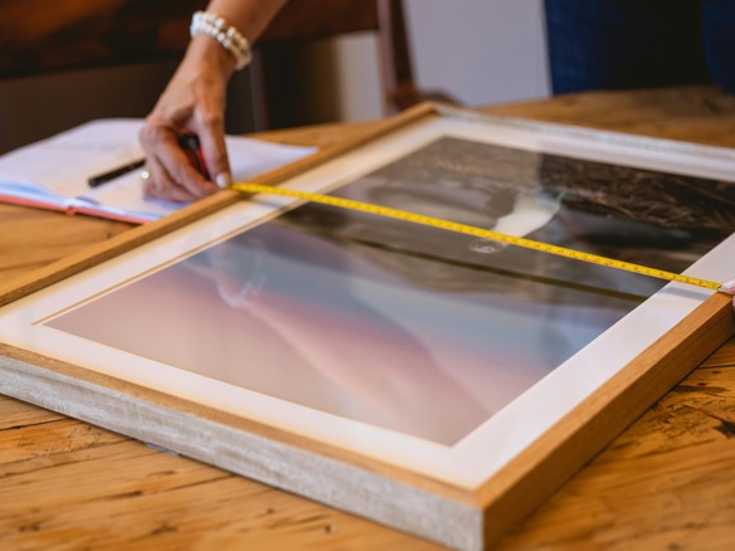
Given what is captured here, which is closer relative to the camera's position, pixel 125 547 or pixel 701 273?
pixel 125 547

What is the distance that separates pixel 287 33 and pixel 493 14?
1299 mm

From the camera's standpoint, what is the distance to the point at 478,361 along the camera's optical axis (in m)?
0.83

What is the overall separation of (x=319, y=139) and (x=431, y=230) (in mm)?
501

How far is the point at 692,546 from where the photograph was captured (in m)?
0.66

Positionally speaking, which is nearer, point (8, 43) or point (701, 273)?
point (701, 273)

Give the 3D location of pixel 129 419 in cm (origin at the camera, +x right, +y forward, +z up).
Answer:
(-18, 80, -11)

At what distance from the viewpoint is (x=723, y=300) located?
0.91 m

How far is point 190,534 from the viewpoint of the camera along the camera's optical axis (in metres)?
0.70

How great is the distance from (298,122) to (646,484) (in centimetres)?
286

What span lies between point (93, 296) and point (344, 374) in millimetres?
288

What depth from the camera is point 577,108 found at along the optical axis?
5.40 feet

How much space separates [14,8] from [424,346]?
3.96 ft

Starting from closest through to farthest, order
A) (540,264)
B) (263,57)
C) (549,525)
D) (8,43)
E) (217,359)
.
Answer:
(549,525) → (217,359) → (540,264) → (8,43) → (263,57)

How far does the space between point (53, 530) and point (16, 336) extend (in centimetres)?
24

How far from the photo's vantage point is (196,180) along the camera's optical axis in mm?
1264

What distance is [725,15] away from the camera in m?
1.54

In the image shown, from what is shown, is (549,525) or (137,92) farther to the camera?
(137,92)

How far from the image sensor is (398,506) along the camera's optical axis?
2.22 ft

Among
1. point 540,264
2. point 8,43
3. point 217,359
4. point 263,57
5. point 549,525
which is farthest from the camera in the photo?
point 263,57

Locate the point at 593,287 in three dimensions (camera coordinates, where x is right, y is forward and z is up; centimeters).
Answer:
(21, 95, -1)

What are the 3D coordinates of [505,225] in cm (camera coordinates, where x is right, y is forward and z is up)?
(15, 111, 5)

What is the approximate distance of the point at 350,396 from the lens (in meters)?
0.79
